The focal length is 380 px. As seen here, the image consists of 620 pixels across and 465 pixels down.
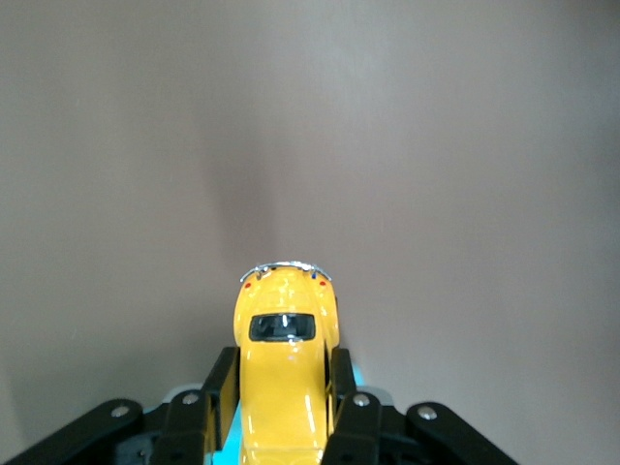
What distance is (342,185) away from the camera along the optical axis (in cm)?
34.6

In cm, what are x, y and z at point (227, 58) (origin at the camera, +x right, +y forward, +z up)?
(-7.9, 34.6, 16.3)

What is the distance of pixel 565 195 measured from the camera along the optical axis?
0.340 meters

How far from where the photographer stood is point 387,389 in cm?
35.0

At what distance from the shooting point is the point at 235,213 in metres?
0.350

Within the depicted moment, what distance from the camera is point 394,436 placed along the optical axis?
10.6cm

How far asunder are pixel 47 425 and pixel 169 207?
245mm

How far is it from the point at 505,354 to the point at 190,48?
1.339 ft

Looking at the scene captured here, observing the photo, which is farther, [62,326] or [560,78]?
[62,326]

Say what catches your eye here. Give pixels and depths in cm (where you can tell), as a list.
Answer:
- turquoise bin (229, 449)
- yellow beetle car (286, 373): 14.2 cm

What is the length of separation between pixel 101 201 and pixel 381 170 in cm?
26.5

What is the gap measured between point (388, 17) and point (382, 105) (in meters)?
0.080

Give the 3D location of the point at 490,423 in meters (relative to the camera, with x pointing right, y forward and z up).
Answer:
(0.167, 0.349, -0.178)

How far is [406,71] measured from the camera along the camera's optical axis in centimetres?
34.1

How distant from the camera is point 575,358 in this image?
0.345m

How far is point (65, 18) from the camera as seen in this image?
13.73 inches
